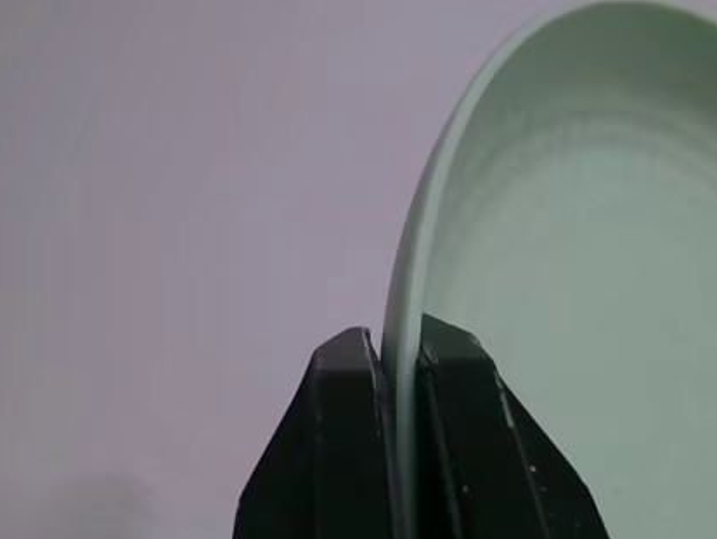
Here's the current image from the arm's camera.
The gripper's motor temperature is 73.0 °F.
1. How far into the scene is the green plate at (641, 373), counting from the camera? Use cm.
14.3 cm.
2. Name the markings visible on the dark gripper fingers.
Small pale specks and scuffs
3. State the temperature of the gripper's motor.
73.0 °F
4. Range to the spot at pixel (709, 428)? Use cm.
14.8 cm.
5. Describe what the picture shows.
Dark gripper jaws hold the rim of a pale green, round dish in front of a plain, greyish-mauve background.
6. Check whether the spot at pixel (442, 513) lies at a greater depth than the spot at pixel (572, 215).
No.
